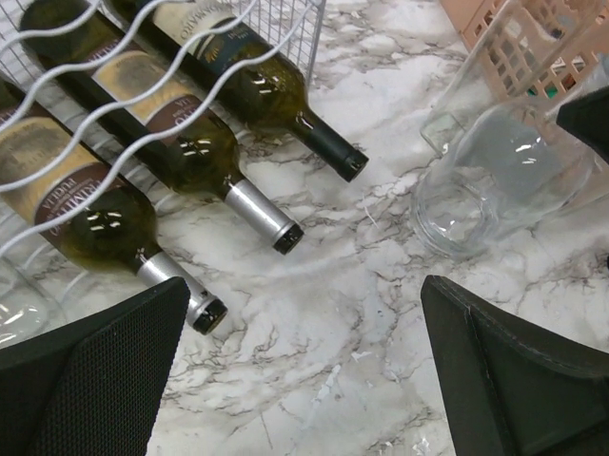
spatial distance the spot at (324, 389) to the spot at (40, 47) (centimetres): 36
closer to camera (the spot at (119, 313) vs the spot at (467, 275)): spot at (119, 313)
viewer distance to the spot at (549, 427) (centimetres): 7
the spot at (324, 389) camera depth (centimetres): 35
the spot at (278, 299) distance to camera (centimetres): 37
